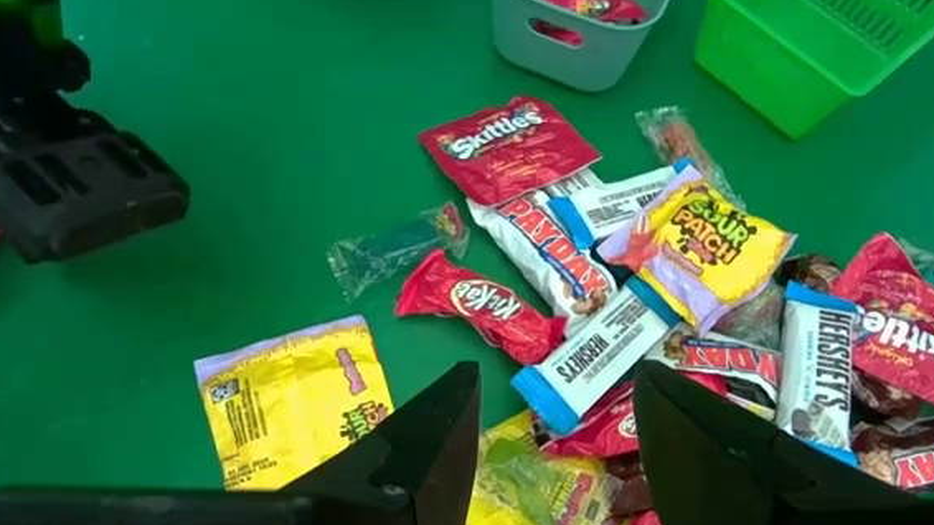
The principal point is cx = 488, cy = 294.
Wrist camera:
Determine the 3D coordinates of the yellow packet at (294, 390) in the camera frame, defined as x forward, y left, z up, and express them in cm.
(24.3, 8.8, -4.4)
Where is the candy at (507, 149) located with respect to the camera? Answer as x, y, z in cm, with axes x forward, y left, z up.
(30.6, -1.1, 8.3)
